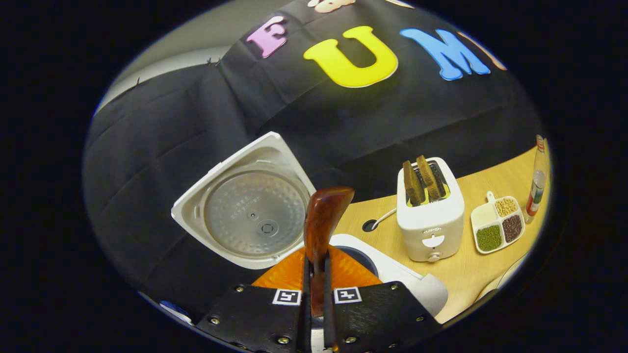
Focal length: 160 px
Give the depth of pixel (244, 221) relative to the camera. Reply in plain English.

It's roughly 22.7 centimeters from the lens.

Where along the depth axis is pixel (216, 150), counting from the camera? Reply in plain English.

About 74.0 centimeters from the camera.

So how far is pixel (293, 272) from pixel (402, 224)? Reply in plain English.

Roughly 20.8 centimeters.

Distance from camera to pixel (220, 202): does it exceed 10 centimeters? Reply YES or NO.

YES

